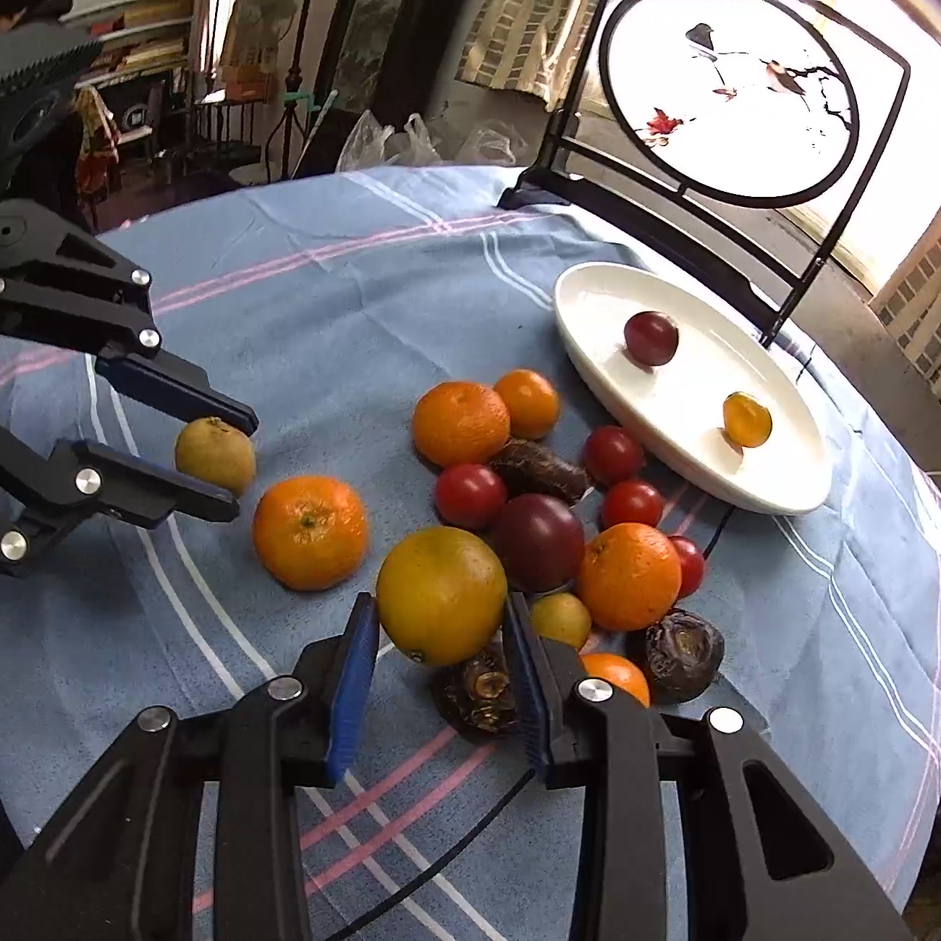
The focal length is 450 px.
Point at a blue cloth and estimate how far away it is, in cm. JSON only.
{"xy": [323, 302], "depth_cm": 25.0}
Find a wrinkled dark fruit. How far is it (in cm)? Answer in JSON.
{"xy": [677, 651], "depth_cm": 15.6}
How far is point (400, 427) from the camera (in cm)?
21.6
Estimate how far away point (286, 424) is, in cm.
20.1
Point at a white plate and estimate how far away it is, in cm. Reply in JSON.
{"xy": [669, 406], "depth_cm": 27.2}
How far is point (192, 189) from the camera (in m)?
1.973
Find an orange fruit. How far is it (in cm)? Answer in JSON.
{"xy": [312, 534], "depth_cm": 14.6}
